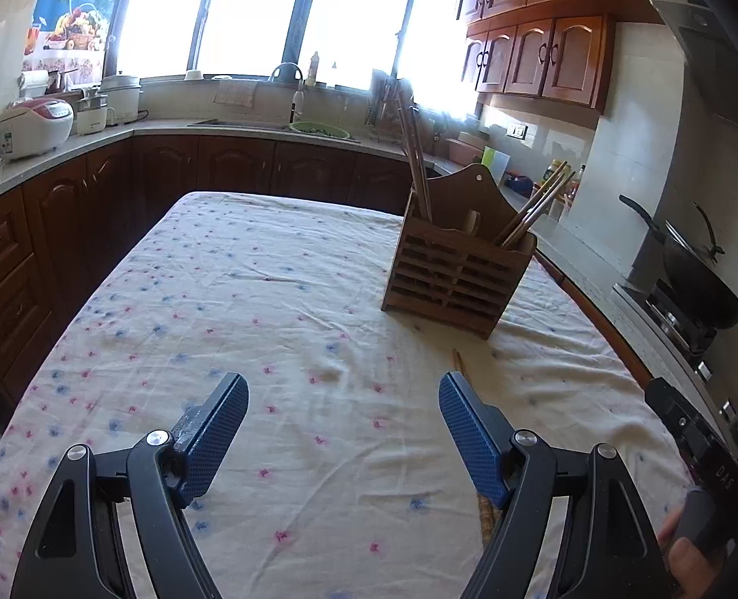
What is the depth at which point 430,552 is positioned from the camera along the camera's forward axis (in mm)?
151

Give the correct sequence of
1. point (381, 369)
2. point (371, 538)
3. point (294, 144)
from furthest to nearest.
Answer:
1. point (294, 144)
2. point (381, 369)
3. point (371, 538)

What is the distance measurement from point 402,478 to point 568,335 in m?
0.38

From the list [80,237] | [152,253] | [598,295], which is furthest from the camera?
[80,237]

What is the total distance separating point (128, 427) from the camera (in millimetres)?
159

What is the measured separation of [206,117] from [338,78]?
84.5 cm

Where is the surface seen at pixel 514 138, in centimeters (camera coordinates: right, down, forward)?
(87.7, -92.7, 151.0)

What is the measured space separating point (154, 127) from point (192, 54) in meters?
0.84

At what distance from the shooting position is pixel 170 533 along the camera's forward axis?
0.04 meters

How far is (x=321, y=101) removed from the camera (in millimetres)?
1515

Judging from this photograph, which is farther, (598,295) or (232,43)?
(232,43)

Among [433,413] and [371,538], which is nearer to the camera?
[371,538]

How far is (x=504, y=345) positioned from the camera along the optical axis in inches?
14.36

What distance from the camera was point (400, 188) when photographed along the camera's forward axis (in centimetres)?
137.1

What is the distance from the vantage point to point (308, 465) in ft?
0.62

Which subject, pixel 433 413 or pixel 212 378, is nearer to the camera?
pixel 212 378

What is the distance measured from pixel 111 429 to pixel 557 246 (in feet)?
2.83

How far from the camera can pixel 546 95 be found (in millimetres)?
893

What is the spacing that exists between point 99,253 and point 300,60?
1591mm

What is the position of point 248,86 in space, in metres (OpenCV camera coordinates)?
(-0.658, -1.222, 1.381)

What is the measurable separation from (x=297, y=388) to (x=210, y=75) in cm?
212.4

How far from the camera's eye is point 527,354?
1.181ft

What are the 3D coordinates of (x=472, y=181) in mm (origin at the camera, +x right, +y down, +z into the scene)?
(124, -137, 333)
